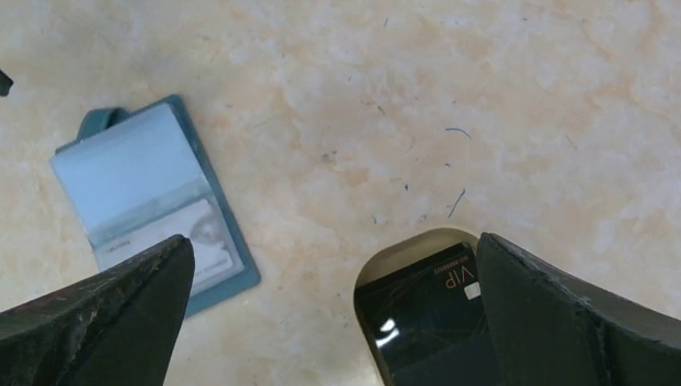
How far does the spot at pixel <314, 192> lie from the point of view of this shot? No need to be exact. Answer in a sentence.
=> I'd estimate 357 mm.
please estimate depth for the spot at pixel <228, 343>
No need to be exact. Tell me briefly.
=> About 345 mm from the camera.
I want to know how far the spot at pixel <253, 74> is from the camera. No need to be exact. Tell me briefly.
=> Approximately 371 mm.
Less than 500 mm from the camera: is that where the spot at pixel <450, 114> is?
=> Yep
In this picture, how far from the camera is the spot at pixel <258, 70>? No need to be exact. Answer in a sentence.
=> The spot at pixel <258, 70> sits about 372 mm away.
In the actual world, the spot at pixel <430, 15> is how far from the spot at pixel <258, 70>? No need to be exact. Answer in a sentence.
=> I get 143 mm.
